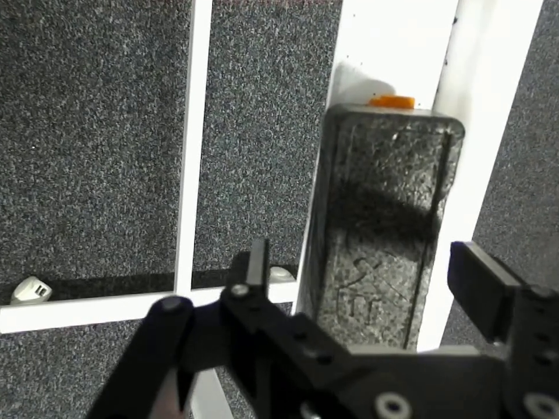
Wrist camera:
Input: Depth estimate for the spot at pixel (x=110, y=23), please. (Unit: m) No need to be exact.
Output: 0.80 meters
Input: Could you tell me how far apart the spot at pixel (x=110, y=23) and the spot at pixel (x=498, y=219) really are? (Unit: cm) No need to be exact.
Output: 142 centimeters
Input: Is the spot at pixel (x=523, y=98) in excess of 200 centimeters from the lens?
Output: Nope
